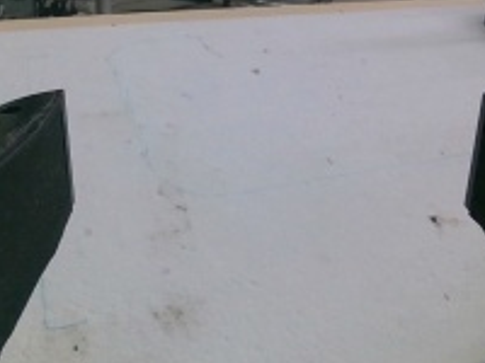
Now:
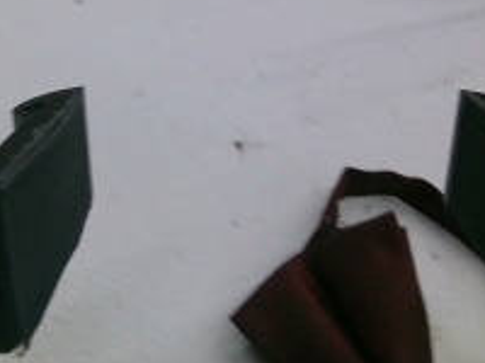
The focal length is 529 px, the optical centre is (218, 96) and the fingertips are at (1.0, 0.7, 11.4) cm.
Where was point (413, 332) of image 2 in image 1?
out of view
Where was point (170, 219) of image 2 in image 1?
[383, 285]
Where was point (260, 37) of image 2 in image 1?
[432, 115]
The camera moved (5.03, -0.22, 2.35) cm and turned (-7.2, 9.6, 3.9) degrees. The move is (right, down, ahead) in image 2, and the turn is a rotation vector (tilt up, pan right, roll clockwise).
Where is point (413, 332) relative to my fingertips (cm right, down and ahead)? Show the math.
In image 1: out of view, so can't triangulate
Estimated depth ~ 14.7 cm
Right of the camera = (x - centre x) * depth / focal length = (413 - 218) * 14.7 / 529 = 5.4 cm
Down from the camera = (y - centre y) * depth / focal length = (332 - 96) * 14.7 / 529 = 6.6 cm
From the fingertips = (right, down, depth) - fingertips = (5.4, 6.6, 14.7) - (1.0, 0.7, 11.4) = (4.4, 5.9, 3.3) cm
Between the fingers? no
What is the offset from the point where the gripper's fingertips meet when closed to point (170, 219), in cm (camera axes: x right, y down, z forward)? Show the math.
In image 1: (383, 285)
Lens distortion: small
With the camera's turn undone = (383, 285) rotated by (7.2, -9.6, -3.9) degrees = (295, 199)
Shift in x = 295 - 170 = 125 px
Pixels from centre = 295 - 218 = 77 px
Depth = (focal length * move right - pixels from centre * move ahead) / shift = (529 * 5.03 - 77 * 2.35) / 125 = (2660.87 - 180.95) / 125 = 2479.92 / 125 = 19.8 cm
Right of the camera = (x - centre x) * depth / focal length = (170 - 218) * 19.8 / 529 = -1.8 cm
Down from the camera = (y - centre y) * depth / focal length = (219 - 96) * 19.8 / 529 = 4.6 cm
From the fingertips = (right, down, depth) - fingertips = (-1.8, 4.6, 19.8) - (1.0, 0.7, 11.4) = (-2.8, 3.9, 8.4) cm
Between the fingers? no
